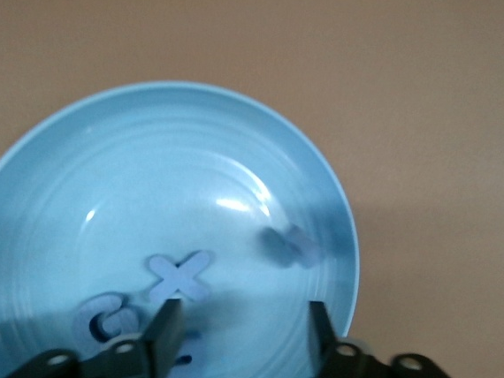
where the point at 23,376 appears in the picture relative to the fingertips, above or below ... below
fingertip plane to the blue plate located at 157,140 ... 2.8 cm
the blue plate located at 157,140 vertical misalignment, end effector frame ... up 9.1 cm
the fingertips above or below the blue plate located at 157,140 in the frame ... below
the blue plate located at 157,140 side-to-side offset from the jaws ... left 4.8 cm
